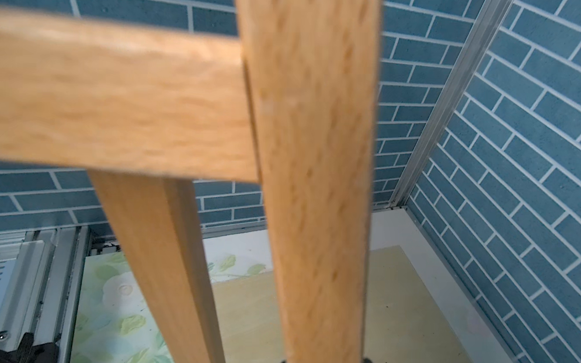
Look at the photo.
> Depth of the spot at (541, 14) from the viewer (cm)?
49.3 cm.
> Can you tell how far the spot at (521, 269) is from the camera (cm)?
53.8 cm.
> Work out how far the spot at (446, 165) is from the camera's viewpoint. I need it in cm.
69.4 cm.
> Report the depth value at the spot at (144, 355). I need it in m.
0.446 m.
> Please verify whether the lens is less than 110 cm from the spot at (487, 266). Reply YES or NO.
YES.
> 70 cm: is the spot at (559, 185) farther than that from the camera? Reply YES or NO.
NO.
